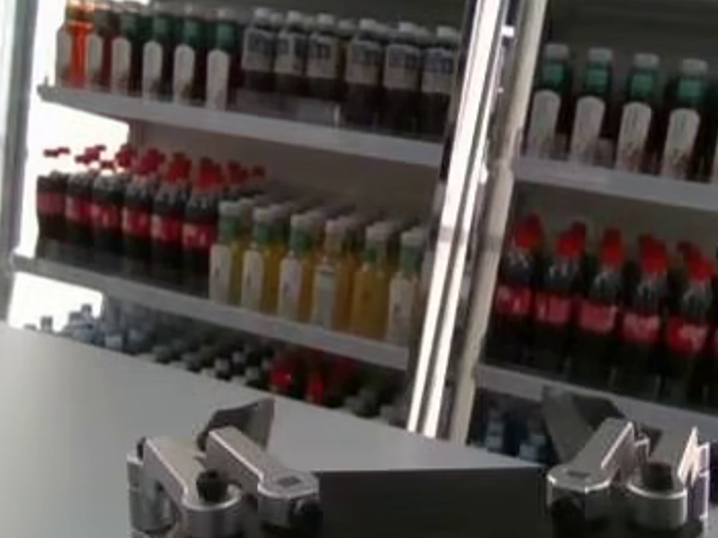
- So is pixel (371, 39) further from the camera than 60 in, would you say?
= no
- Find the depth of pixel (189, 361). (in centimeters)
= 138.8
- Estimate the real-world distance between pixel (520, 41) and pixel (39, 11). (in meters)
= 1.644
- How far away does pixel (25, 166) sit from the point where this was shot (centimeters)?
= 219.6
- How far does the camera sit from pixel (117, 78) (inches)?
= 53.9
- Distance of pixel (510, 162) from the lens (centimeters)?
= 109.0
